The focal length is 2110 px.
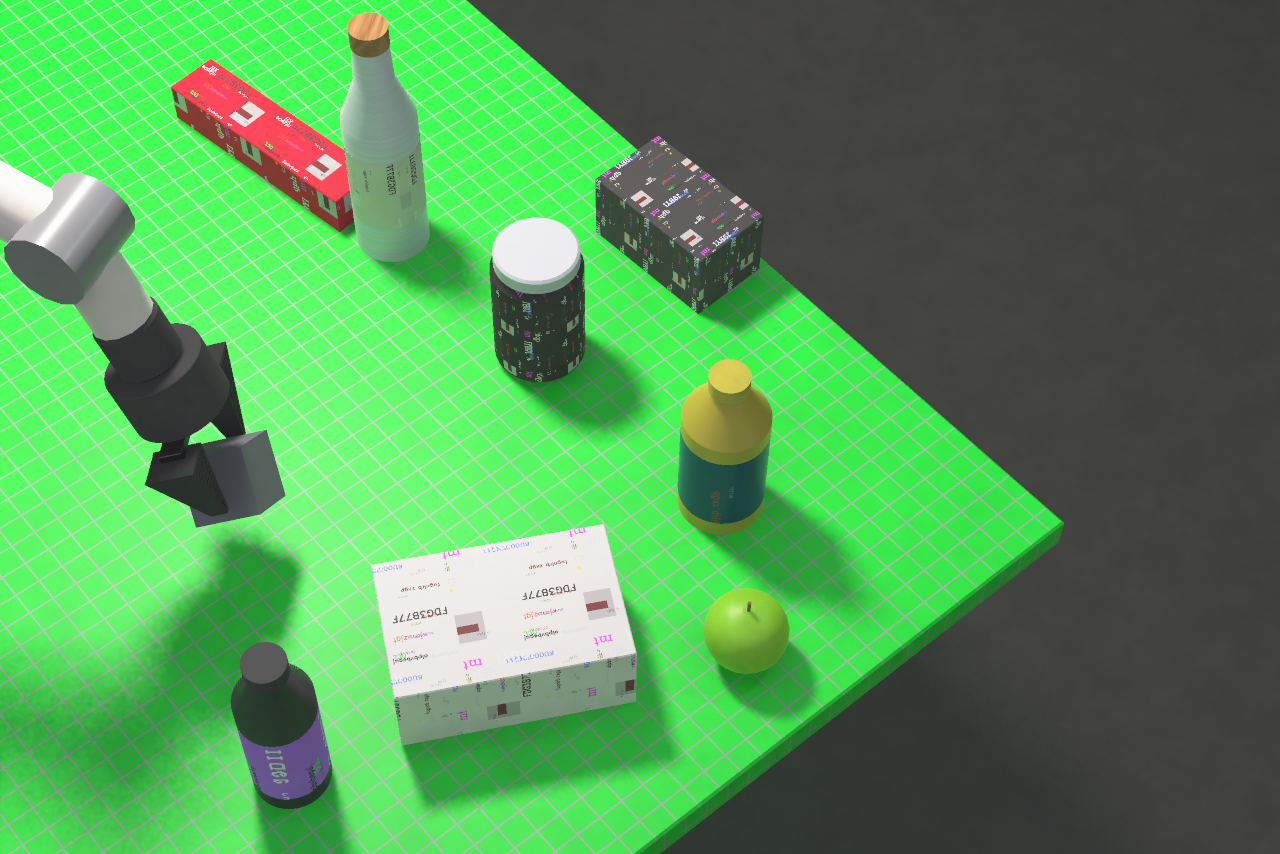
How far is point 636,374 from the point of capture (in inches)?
65.29

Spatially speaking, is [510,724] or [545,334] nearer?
[510,724]

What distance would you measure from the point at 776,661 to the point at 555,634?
6.32 inches

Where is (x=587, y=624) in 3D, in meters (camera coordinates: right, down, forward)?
(-0.036, 0.135, 1.445)

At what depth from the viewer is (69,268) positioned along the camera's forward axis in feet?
4.296

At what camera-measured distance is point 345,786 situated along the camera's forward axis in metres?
1.446

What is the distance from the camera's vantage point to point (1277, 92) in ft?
8.896

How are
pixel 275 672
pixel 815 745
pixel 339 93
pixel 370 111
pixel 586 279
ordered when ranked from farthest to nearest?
pixel 815 745
pixel 339 93
pixel 586 279
pixel 370 111
pixel 275 672

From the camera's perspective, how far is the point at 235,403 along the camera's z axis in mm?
1502

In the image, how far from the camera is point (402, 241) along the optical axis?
67.15 inches

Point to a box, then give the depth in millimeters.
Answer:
(678, 224), 1664 millimeters

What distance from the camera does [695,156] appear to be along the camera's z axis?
2.632 meters

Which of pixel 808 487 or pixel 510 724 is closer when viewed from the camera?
pixel 510 724

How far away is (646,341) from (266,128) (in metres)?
0.372

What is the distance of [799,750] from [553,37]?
3.505 ft

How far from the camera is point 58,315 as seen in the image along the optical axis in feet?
5.530

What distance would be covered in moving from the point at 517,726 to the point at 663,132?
1.320 m

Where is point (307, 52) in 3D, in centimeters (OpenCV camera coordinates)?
(-29.3, -33.1, 186.4)
